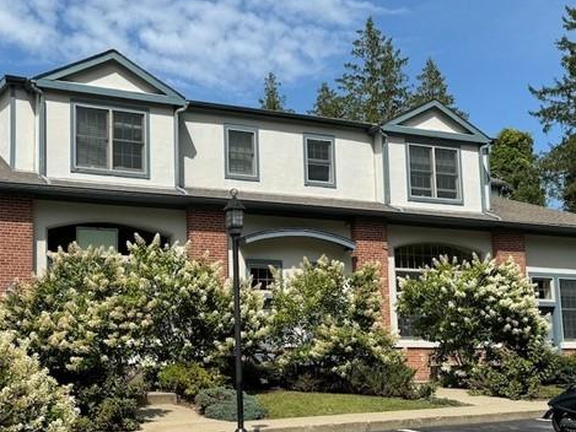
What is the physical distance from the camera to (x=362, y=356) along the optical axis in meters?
17.7

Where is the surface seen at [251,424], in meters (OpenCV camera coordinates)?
(-0.65, 3.63, 13.10)

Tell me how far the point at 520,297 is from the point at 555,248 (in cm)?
782

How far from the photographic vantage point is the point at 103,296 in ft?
46.8

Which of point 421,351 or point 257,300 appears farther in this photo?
point 421,351

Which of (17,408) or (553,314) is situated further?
(553,314)

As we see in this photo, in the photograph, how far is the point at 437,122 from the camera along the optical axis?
25208mm

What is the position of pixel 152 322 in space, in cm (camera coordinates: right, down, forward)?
(-267, 210, 1470)

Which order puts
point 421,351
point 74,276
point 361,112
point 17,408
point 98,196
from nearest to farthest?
point 17,408 < point 74,276 < point 98,196 < point 421,351 < point 361,112

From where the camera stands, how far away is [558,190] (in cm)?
5355

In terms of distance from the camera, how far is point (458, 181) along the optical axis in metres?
25.2

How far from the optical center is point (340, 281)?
17934 millimetres

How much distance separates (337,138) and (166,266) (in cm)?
946

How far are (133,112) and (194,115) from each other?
2130mm

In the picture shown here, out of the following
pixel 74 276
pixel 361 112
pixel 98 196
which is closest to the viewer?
pixel 74 276

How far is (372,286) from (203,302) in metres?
4.41

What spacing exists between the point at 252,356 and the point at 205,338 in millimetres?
1641

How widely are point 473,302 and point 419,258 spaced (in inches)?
201

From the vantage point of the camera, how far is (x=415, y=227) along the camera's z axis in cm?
2335

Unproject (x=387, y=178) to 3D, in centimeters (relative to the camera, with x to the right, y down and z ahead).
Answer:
(297, -111, 2380)

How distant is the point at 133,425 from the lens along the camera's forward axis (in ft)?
41.0

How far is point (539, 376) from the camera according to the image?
18457mm
